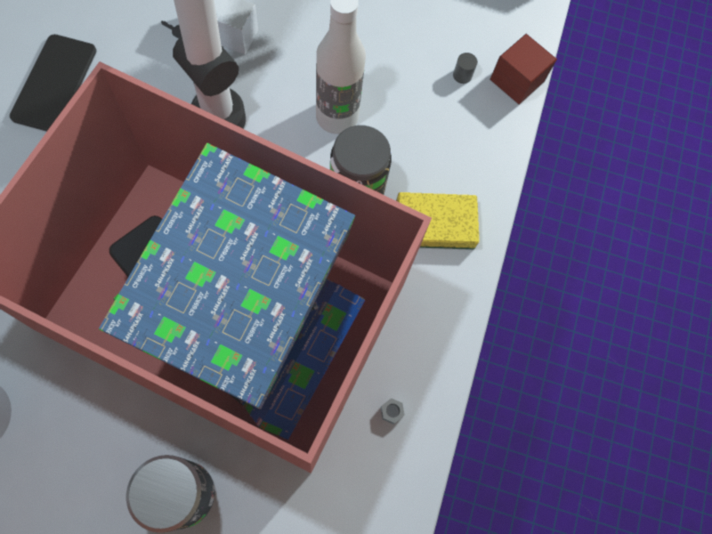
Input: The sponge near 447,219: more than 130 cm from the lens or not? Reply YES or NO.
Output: NO
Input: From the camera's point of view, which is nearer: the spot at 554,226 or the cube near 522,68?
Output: The cube near 522,68
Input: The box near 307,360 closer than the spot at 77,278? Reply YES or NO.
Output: YES
